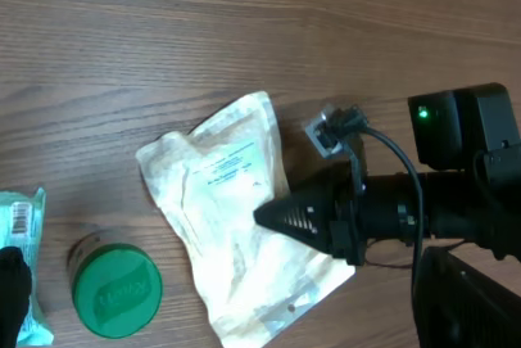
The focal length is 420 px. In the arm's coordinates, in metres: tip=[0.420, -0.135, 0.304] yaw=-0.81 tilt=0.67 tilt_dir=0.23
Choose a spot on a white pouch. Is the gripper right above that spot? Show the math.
White pouch: pixel (212, 168)
Where the gripper would land: (76, 194)
Offset right in the picture ≈ 0.120 m
Offset up in the picture ≈ 0.025 m
Picture right, in the arm's axes = (cos(yaw), sin(yaw)) = (cos(-0.81), sin(-0.81)) = (0.689, -0.724)
Picture up, in the arm's axes = (-sin(yaw), cos(yaw)) = (0.724, 0.689)
Move = offset right × picture right + offset up × picture up = 0.120 × (0.689, -0.724) + 0.025 × (0.724, 0.689) = (0.101, -0.070) m
Goal = tip + move = (0.420, -0.135) + (0.101, -0.070) = (0.521, -0.205) m
Length of the move = √(0.101² + (-0.070)²) = 0.123 m
Lined up (within 0.02 m)? 0.123 ≥ 0.02, so no
